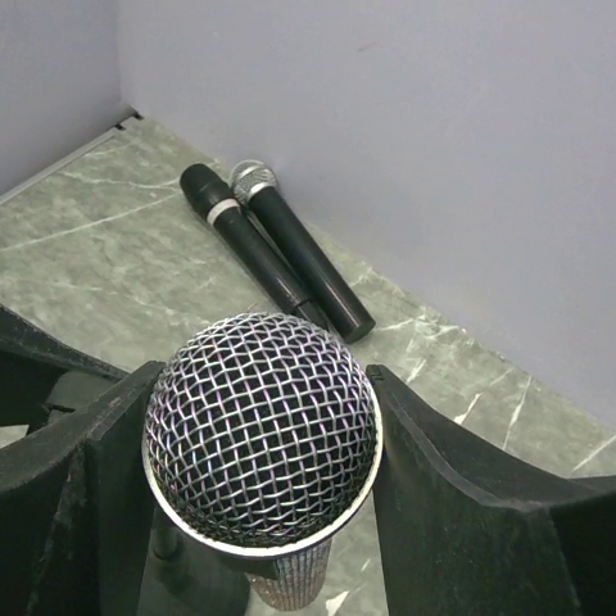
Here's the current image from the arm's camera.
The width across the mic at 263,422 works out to 4.8cm.
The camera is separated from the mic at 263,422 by 10.3cm.
